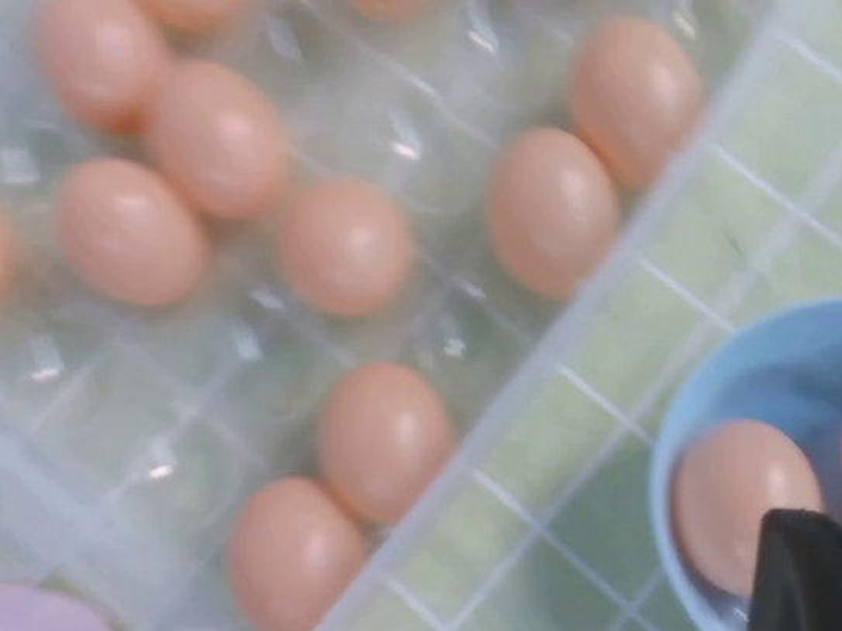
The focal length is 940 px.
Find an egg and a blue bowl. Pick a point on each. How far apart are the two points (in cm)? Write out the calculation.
Egg: at (552, 202), depth: about 29.8 cm
Blue bowl: at (794, 372), depth: about 30.5 cm
Difference in the image plane: about 9.5 cm
Depth difference = 30.5 - 29.8 = 0.7 cm
Total distance = sqrt(difference in the image plane^2 + depth difference^2) = sqrt(9.5^2 + 0.7^2) = 9.5 cm
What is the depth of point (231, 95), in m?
0.318
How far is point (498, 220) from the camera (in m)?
0.308
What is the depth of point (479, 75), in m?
0.352
